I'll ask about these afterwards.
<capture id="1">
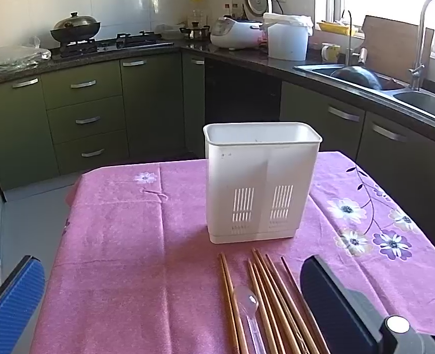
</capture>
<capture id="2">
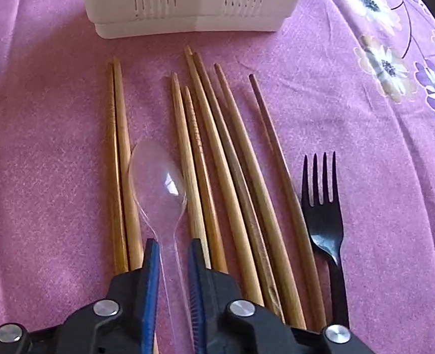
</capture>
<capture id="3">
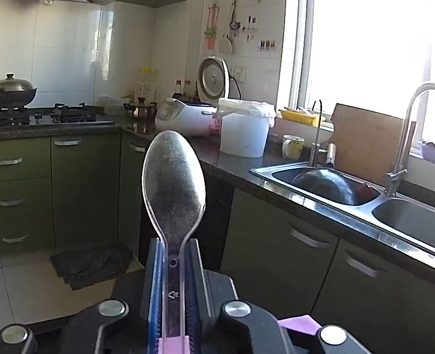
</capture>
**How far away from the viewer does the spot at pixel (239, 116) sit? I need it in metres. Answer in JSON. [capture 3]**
{"estimate_m": 1.20}

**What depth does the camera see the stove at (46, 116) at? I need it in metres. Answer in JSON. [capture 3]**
{"estimate_m": 1.55}

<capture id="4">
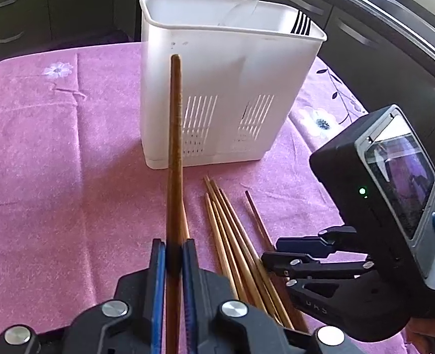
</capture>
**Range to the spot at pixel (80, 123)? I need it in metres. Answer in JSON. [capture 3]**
{"estimate_m": 1.51}

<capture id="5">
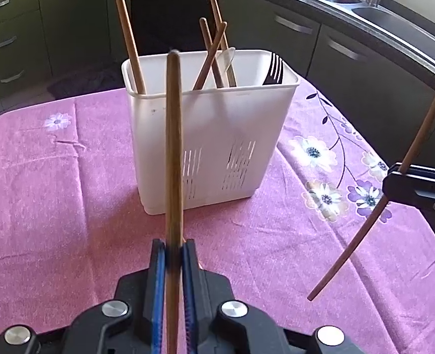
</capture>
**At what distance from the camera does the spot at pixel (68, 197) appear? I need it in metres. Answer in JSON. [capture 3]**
{"estimate_m": 1.54}

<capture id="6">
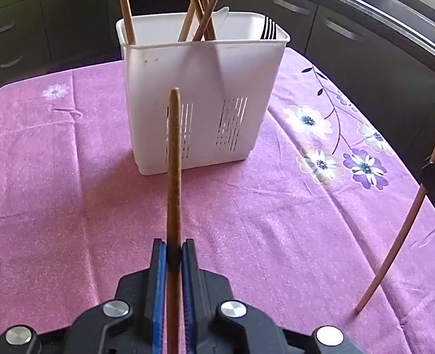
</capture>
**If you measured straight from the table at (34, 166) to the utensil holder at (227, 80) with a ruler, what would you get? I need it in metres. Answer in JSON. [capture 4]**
{"estimate_m": 0.21}

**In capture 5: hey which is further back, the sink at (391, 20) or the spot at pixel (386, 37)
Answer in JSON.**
{"estimate": "sink at (391, 20)"}

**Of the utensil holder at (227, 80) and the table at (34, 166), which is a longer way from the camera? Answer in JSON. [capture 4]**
{"estimate": "table"}

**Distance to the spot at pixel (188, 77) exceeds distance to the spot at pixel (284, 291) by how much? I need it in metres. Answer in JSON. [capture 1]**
{"estimate_m": 1.47}

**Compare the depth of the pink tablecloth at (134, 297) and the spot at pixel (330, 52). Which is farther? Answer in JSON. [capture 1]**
{"estimate": "spot at pixel (330, 52)"}

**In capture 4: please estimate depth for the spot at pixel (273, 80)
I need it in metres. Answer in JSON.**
{"estimate_m": 0.24}

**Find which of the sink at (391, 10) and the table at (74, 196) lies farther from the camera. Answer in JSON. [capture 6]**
{"estimate": "sink"}

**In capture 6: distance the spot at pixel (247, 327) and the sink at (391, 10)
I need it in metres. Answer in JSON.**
{"estimate_m": 1.21}

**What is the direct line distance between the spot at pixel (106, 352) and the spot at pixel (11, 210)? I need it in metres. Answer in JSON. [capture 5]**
{"estimate_m": 0.32}

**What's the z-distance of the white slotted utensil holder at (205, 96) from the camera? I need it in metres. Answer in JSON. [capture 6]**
{"estimate_m": 0.26}

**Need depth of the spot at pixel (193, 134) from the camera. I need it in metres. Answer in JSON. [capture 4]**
{"estimate_m": 0.27}

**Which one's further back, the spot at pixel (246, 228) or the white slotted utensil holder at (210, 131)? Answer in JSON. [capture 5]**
{"estimate": "spot at pixel (246, 228)"}

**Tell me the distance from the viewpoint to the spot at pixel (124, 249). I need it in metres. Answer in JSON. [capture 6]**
{"estimate_m": 0.27}

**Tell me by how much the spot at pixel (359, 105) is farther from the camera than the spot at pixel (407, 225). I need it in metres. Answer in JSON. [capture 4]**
{"estimate_m": 0.35}

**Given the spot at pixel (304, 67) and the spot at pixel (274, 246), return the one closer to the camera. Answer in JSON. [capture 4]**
{"estimate": "spot at pixel (304, 67)"}

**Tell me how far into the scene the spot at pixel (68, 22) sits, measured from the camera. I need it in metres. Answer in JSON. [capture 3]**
{"estimate_m": 1.69}

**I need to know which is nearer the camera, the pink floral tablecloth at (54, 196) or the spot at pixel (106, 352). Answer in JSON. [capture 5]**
{"estimate": "spot at pixel (106, 352)"}

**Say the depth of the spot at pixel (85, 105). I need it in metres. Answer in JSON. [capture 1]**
{"estimate_m": 1.65}

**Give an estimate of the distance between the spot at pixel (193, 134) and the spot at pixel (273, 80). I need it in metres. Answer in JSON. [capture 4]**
{"estimate_m": 0.08}

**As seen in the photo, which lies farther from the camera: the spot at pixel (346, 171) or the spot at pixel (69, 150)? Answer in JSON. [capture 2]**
{"estimate": "spot at pixel (346, 171)"}

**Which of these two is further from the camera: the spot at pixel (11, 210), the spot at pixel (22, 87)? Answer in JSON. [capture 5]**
{"estimate": "spot at pixel (22, 87)"}

